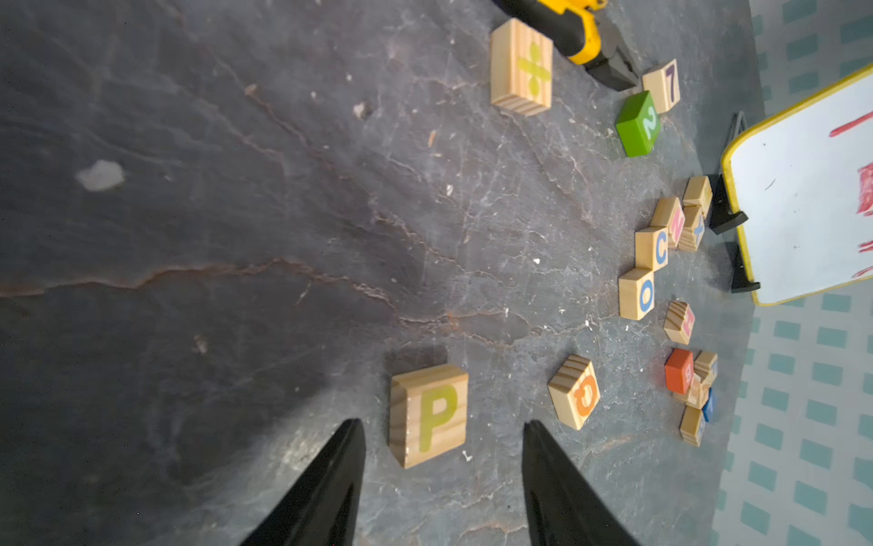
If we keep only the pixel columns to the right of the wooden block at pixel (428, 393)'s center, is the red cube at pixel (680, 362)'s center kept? yes
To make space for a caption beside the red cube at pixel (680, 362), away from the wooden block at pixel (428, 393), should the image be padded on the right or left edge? right
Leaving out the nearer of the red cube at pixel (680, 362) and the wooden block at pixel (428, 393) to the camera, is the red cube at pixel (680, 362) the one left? yes
